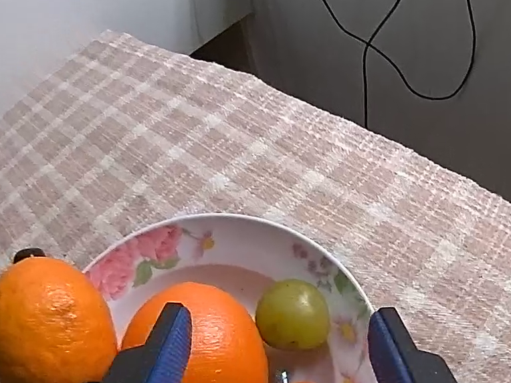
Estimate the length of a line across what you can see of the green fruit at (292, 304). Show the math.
Actual size ≈ 3.1 cm
Endpoints: (292, 279), (292, 349)
Apparent size = 349 - 279 = 70 px
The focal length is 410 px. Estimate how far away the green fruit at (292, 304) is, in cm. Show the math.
Distance = focal length × actual size / apparent size = 410 × 3.1 / 70 = 18.2 cm
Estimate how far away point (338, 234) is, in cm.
24.4
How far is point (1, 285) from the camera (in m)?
0.140
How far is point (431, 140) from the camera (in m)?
0.591
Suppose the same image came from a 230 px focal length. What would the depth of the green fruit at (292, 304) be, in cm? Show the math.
Distance = focal length × actual size / apparent size = 230 × 3.1 / 70 = 10.2 cm
